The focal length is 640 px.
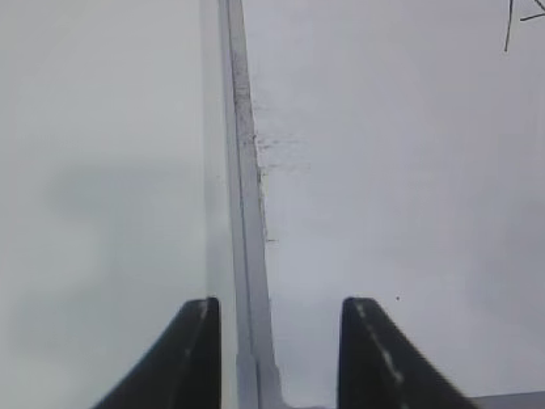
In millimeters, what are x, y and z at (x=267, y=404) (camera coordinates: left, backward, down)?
(2, -308, 94)

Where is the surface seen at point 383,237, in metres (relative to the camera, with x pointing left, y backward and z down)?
(-0.062, -0.364, 0.019)

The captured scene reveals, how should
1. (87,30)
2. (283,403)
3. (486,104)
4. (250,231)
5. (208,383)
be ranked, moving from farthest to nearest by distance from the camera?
1. (87,30)
2. (486,104)
3. (250,231)
4. (283,403)
5. (208,383)

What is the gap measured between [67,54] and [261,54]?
144 mm

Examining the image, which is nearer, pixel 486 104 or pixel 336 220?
pixel 336 220

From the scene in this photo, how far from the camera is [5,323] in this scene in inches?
13.64

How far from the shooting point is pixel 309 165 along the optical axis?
1.300ft

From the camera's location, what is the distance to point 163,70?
0.460m

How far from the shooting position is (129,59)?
467mm

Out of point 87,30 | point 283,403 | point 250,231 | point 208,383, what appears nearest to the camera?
point 208,383

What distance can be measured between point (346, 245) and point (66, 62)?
25.4 cm

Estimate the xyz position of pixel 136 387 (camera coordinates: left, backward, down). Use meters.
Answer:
(0.018, -0.086, 0.024)

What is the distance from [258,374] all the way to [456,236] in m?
0.135

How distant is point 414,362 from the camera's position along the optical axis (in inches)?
3.71

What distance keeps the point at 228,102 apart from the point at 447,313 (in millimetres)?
198

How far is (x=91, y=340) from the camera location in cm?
34.0

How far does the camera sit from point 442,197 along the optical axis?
380 mm

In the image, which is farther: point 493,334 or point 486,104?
point 486,104

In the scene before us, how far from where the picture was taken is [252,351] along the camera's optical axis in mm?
325

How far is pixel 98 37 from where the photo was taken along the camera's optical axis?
483mm

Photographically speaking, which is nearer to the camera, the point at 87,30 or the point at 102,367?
the point at 102,367

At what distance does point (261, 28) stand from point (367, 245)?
20.1 cm

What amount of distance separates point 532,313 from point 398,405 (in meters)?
0.280
